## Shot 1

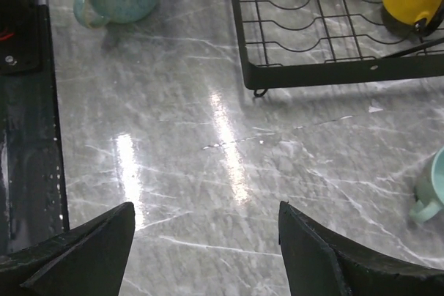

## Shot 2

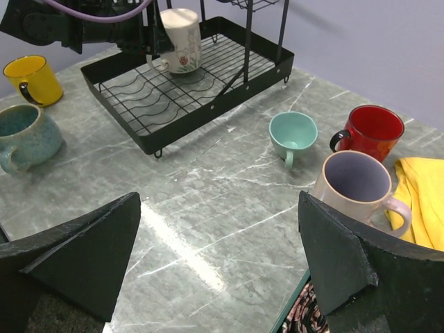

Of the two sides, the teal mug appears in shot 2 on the right.
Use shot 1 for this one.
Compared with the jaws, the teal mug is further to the left in the image.
